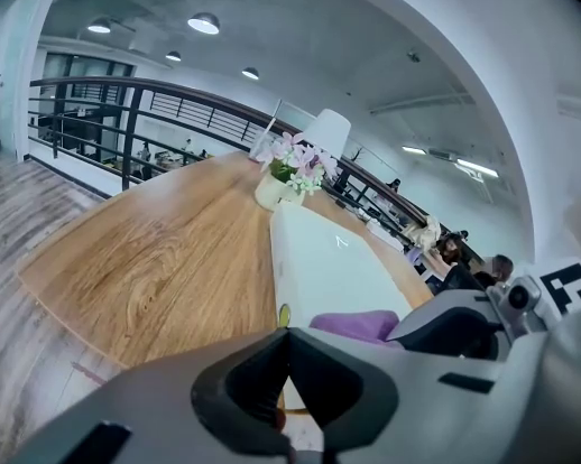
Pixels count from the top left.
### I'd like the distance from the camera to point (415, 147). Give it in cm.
Approx. 445.8 centimetres.

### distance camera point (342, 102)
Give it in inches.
Approx. 174.2 inches.

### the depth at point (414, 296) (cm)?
Approx. 46.2 centimetres.

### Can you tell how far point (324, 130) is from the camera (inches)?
Approx. 26.9 inches.

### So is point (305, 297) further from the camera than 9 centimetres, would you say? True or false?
True.

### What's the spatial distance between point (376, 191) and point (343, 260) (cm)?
Approx. 104.5 centimetres.

